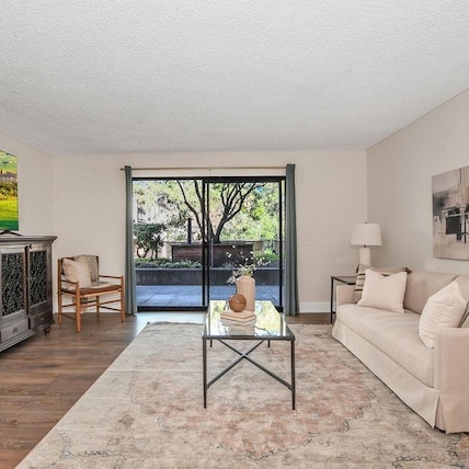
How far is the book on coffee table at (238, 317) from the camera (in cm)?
306.6
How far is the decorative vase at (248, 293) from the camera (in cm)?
355.1
